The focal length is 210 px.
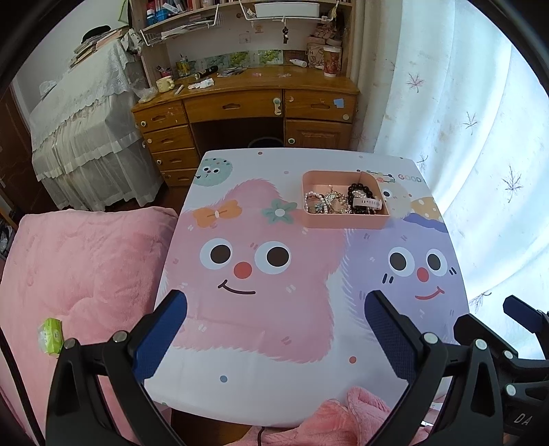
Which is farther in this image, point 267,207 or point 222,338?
point 267,207

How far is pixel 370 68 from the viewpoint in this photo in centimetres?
59.9

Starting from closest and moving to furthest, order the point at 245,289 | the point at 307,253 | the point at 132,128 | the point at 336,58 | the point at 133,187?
the point at 245,289 < the point at 307,253 < the point at 336,58 < the point at 132,128 < the point at 133,187

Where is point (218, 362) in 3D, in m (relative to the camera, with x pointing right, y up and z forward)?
(-0.092, -0.216, 0.294)

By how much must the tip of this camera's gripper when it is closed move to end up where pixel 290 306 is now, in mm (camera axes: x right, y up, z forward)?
(30, -91, 213)

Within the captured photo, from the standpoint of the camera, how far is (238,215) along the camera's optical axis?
1.491ft

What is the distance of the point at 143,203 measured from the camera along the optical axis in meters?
1.276

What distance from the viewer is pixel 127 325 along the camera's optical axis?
466 millimetres

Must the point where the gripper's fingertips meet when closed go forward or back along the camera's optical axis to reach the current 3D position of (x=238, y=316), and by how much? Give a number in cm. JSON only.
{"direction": "forward", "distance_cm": 20.9}

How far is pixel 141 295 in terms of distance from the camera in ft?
1.737

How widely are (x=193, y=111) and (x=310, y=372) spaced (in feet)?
3.698

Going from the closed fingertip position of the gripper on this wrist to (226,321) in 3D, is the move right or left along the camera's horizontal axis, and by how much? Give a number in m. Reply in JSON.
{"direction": "left", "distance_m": 0.079}

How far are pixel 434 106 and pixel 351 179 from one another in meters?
0.375

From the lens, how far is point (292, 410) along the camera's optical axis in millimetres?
245

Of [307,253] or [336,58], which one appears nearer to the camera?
[307,253]

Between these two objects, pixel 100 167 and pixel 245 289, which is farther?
pixel 100 167

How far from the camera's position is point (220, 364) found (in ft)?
0.959

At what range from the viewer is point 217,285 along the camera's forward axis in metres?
0.371

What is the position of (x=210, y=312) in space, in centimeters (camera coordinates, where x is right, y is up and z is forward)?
(-11.2, -14.1, 34.3)

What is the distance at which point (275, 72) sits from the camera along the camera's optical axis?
0.896 m

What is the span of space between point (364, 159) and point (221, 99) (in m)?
0.715

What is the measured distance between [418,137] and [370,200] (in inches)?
15.65

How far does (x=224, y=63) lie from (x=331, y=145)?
0.933m

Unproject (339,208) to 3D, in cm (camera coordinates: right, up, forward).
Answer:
(14.6, 5.4, 44.9)

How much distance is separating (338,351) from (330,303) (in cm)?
8.6

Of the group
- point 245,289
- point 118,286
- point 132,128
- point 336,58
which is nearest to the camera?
point 245,289

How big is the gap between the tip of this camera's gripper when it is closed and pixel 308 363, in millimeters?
243
